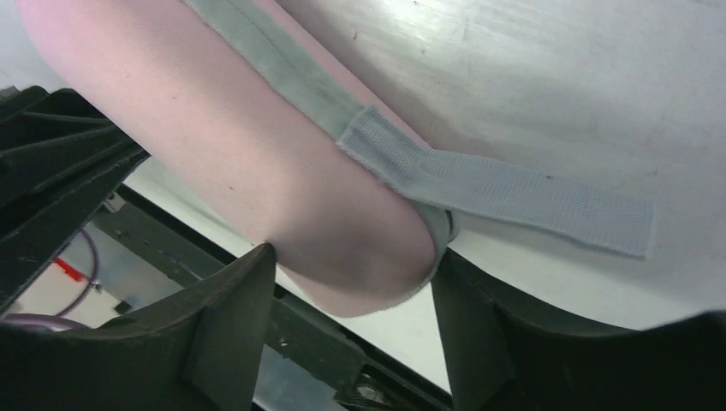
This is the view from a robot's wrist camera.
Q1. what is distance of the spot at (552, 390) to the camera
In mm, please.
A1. about 59 mm

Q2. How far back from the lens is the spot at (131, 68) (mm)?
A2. about 115 mm

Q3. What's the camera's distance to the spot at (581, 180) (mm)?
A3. about 119 mm

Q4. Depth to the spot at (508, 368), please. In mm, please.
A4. about 73 mm

